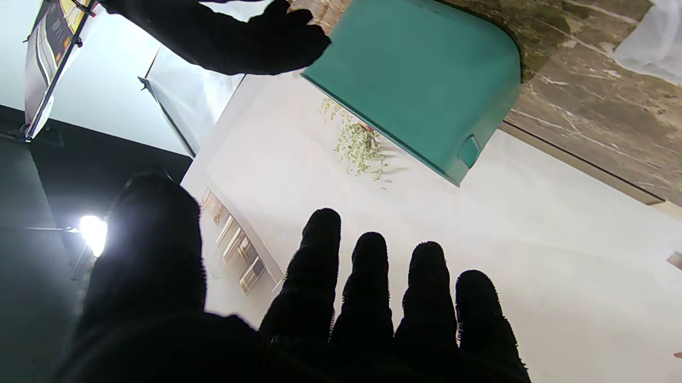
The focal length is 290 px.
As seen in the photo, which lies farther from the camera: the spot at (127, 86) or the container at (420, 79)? the spot at (127, 86)
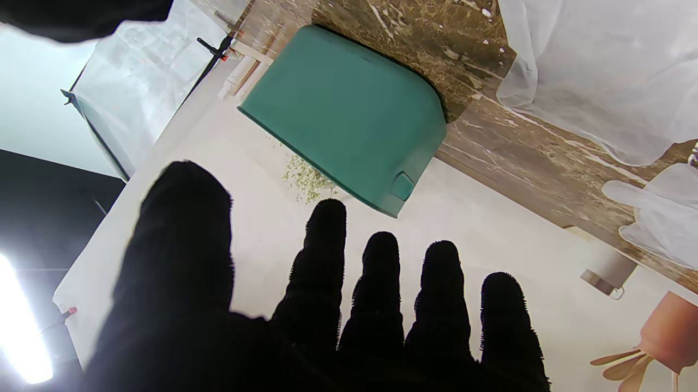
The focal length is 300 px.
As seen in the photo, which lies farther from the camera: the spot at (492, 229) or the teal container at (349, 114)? the spot at (492, 229)
